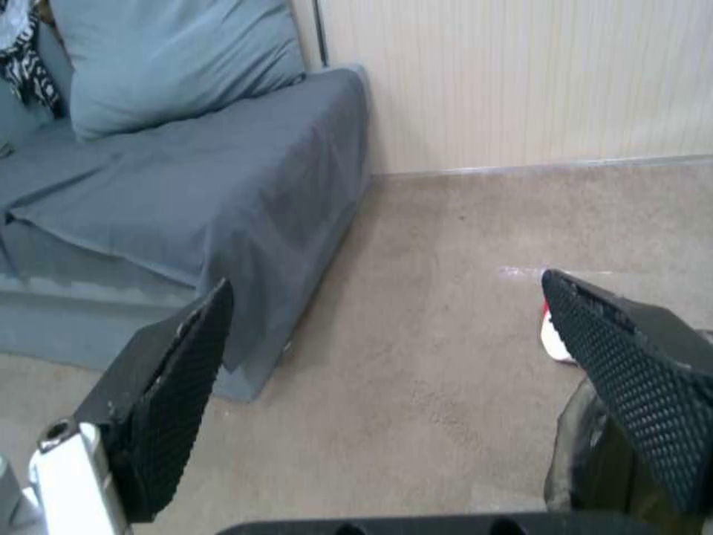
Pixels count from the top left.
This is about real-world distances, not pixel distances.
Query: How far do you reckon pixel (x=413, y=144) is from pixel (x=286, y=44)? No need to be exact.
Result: 0.46 meters
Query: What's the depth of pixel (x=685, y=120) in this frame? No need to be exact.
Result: 0.94 meters
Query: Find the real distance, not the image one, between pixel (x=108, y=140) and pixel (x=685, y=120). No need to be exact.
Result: 1.53 meters
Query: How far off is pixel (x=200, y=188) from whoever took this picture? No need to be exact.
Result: 0.59 meters
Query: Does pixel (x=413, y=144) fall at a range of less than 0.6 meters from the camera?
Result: No
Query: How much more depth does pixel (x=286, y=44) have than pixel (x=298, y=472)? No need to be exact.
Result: 0.46 meters
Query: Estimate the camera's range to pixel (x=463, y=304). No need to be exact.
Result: 0.77 meters
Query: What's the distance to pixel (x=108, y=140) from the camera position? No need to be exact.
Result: 0.98 meters
